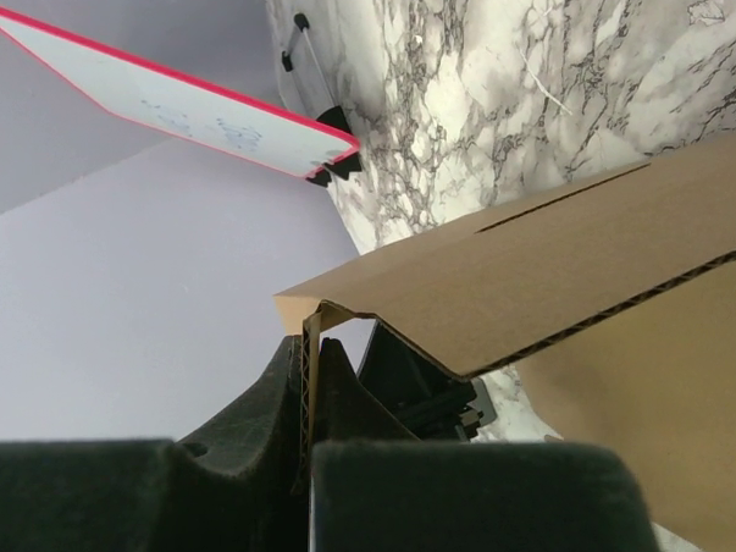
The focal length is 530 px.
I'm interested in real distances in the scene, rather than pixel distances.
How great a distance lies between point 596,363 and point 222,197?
669 millimetres

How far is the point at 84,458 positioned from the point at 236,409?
0.061m

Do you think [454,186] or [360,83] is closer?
[454,186]

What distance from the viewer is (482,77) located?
0.911 ft

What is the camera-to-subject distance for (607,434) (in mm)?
298

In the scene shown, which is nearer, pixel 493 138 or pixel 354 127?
pixel 493 138

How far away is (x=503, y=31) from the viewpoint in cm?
24.6

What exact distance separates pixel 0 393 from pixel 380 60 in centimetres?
70.7

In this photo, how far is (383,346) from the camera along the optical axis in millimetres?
310

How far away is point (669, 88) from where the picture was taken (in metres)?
0.178

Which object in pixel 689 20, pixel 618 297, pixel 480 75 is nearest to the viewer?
pixel 618 297

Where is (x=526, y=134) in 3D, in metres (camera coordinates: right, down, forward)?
(0.077, -0.069, 0.264)

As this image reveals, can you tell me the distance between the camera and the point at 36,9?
53.8 cm

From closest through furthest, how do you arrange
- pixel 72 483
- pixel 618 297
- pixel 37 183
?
pixel 72 483, pixel 618 297, pixel 37 183

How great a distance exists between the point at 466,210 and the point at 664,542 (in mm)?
227

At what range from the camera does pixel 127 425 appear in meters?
0.728

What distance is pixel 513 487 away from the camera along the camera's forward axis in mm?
32

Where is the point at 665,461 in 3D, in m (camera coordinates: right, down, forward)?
(0.141, 0.088, 0.257)

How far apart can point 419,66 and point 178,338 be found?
57.4 cm

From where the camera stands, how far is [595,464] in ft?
0.110

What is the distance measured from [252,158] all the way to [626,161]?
1.975 feet

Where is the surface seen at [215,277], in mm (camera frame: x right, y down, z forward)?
(-233, 3, 794)

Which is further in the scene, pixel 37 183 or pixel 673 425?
pixel 37 183
